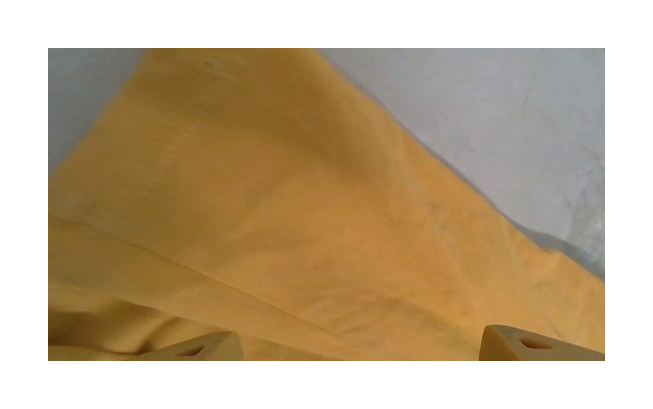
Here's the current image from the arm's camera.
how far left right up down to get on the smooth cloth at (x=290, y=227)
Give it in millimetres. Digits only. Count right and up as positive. (-24, +6)
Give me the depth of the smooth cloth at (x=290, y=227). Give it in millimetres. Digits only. 135
